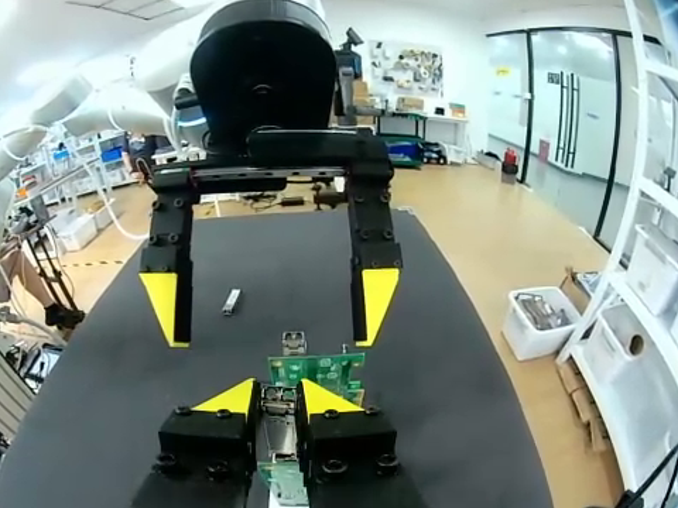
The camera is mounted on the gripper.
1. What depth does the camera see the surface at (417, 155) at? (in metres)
It's 3.859 metres away.
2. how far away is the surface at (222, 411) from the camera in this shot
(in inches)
It's 3.1 inches away.
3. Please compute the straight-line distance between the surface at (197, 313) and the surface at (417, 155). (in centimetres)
Close to 394.9 centimetres.
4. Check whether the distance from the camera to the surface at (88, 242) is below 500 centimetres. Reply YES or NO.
YES
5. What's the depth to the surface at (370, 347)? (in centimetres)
It's 37.4 centimetres away.
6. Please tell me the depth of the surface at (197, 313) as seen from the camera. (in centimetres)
Estimated at 42.5 centimetres.
